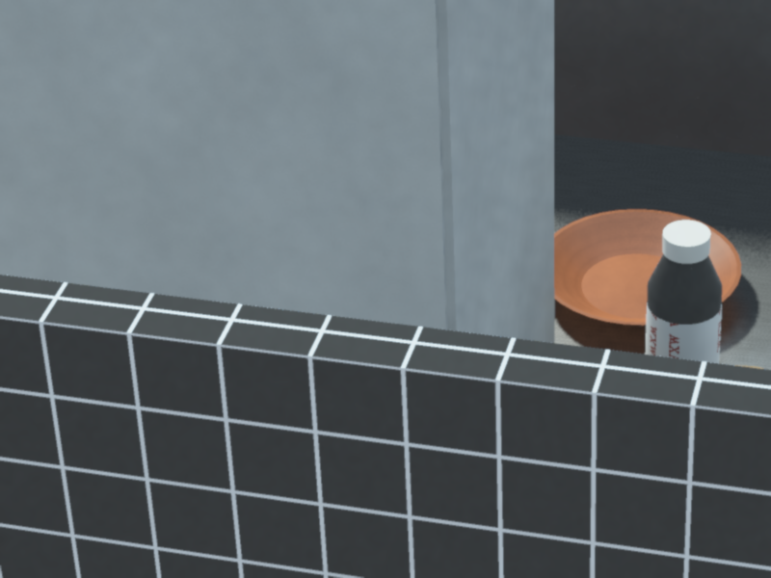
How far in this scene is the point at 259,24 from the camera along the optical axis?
1216 millimetres

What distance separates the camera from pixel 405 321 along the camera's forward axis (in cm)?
129.8

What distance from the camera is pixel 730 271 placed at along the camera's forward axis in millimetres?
1717

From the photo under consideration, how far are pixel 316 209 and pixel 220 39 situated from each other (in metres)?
0.105

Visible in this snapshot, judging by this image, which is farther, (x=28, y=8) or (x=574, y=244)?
(x=574, y=244)

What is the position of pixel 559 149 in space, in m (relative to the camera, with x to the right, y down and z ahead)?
(0.134, -0.107, 1.893)

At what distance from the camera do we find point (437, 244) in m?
1.263

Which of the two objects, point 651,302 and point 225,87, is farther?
point 651,302

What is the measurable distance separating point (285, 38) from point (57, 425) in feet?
1.703

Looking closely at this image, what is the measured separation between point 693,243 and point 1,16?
0.496 m

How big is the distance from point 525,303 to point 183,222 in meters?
0.265

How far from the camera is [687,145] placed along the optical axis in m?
2.009

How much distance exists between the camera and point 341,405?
0.693 meters

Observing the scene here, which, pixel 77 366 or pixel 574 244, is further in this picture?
pixel 574 244

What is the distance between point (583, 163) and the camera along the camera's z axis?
187.5 cm

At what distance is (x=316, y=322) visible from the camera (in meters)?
0.700

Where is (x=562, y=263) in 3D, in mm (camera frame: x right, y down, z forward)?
(125, -18, 1743)
